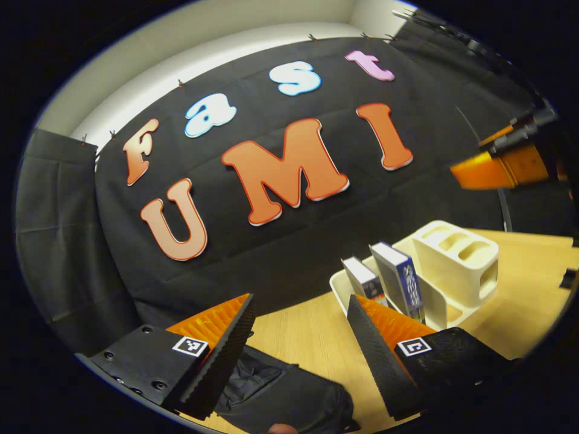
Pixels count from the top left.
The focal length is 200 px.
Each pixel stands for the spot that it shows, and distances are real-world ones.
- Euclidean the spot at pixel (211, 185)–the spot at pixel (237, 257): 323 mm
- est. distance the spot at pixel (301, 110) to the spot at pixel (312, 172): 284 mm
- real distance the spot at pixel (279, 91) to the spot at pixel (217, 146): 347 mm
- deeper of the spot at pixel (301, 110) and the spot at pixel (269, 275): the spot at pixel (269, 275)
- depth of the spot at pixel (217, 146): 660 mm
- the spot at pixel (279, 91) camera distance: 608 mm
